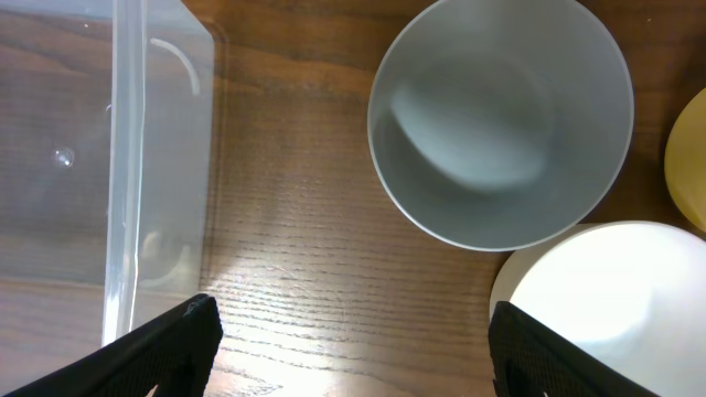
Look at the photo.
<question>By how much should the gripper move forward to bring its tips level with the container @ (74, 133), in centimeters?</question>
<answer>13.3</answer>
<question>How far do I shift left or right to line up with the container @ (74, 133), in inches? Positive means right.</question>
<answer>-6.5</answer>
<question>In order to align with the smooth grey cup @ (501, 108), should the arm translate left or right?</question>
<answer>right</answer>
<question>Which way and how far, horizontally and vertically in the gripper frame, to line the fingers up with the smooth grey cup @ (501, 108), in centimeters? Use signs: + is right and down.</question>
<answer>(8.6, -3.2)</answer>
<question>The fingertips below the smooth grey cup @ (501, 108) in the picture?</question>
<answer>yes</answer>
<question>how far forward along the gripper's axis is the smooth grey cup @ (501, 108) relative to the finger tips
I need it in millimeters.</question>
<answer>137</answer>
